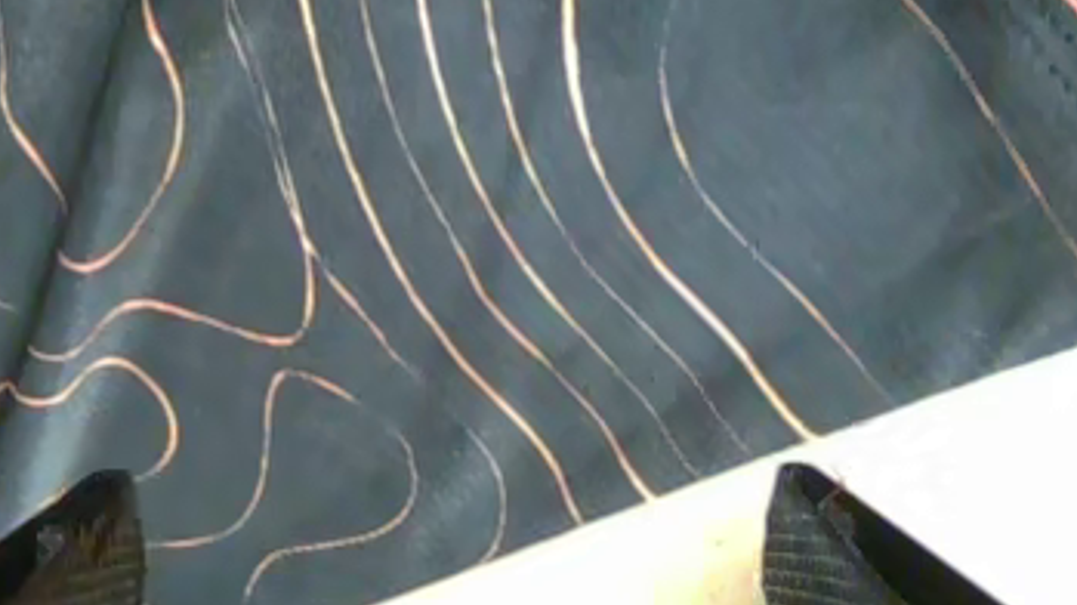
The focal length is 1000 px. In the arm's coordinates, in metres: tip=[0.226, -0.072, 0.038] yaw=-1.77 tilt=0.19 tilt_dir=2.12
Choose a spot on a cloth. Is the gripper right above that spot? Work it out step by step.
Cloth: at (371, 78)
Going straight down, the gripper lands at: (502, 232)
Error right in the image ≈ -0.018 m
Error up in the image ≈ 0.022 m
Image right, in the arm's axes = (cos(yaw), sin(yaw)) = (cos(-1.77), sin(-1.77)) = (-0.198, -0.980)
Image up, in the arm's axes = (-sin(yaw), cos(yaw)) = (0.980, -0.198)
Move = error right * image right + error up * image up = -0.018 * (-0.198, -0.980) + 0.022 * (0.980, -0.198) = (0.025, 0.013) m
New position = tip + move = (0.226, -0.072) + (0.025, 0.013) = (0.251, -0.059) m
Distance to move = sqrt(0.025^2 + 0.013^2) = 0.028 m
Lined up (within 0.02 m)? 0.028 >= 0.02, so no
